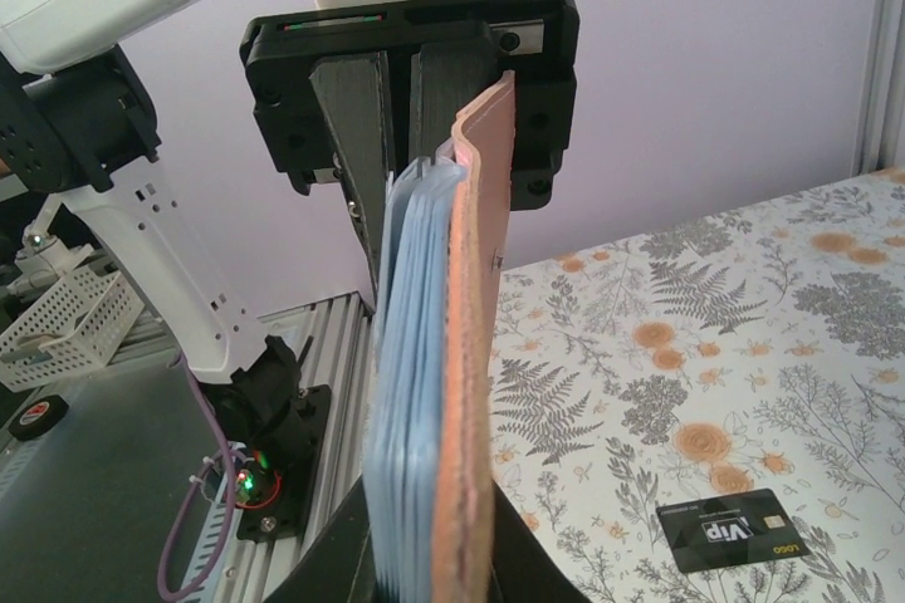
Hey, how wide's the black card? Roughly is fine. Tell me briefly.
About 5 centimetres.
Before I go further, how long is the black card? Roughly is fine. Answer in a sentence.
I make the black card about 8 centimetres.
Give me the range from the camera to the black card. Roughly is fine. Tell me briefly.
Looks like 39 centimetres.
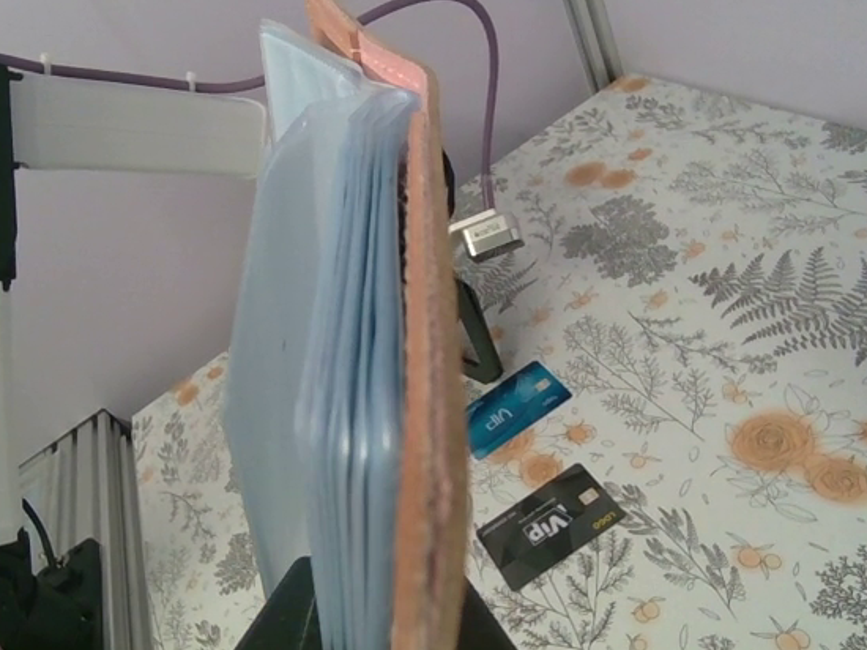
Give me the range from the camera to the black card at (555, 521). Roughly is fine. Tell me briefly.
Looks like 44 centimetres.
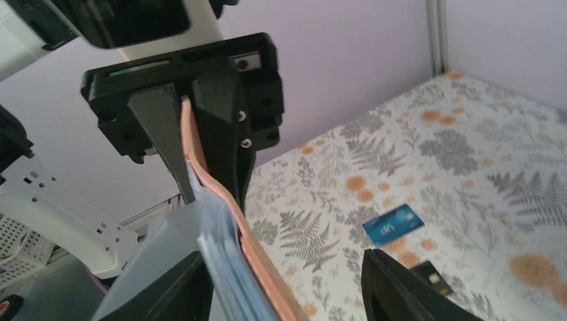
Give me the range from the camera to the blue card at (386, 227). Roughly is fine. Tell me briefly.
Looks like 47 centimetres.
